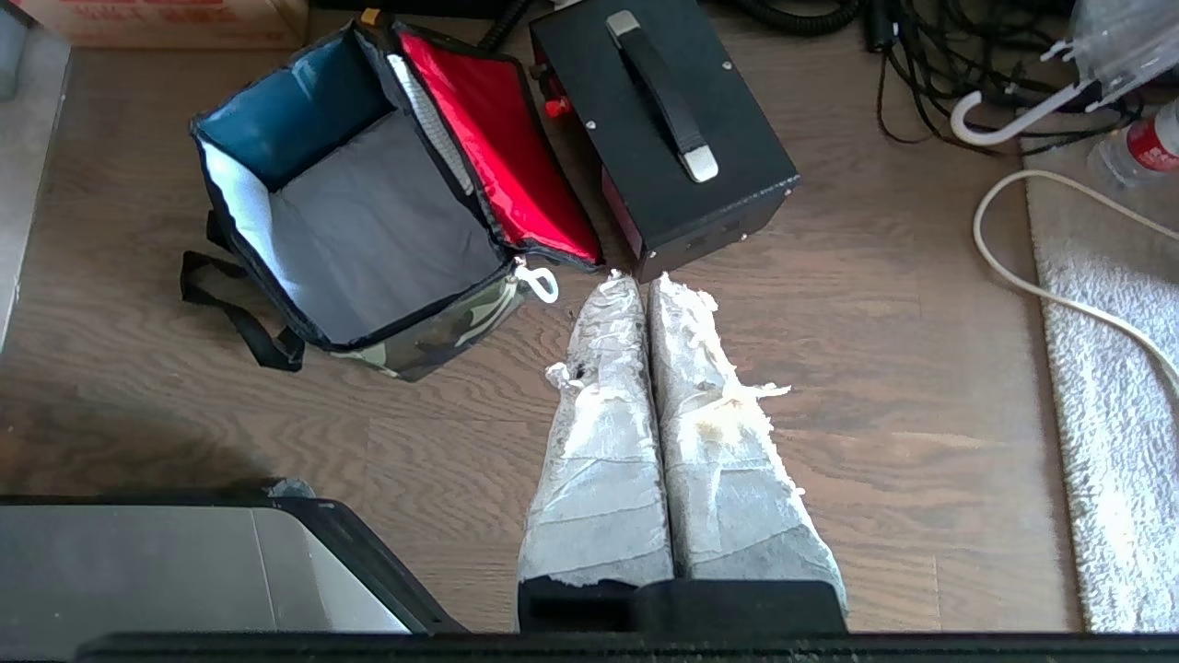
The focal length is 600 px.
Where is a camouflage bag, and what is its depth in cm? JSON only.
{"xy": [391, 194], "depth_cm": 71.8}
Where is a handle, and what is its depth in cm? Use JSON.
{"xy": [632, 42], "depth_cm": 58.4}
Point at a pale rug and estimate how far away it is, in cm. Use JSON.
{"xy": [1107, 261], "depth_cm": 68.3}
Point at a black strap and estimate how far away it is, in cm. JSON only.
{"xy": [263, 343], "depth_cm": 67.3}
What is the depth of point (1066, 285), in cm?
67.7
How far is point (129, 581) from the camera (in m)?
0.408
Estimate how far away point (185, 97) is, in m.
0.760
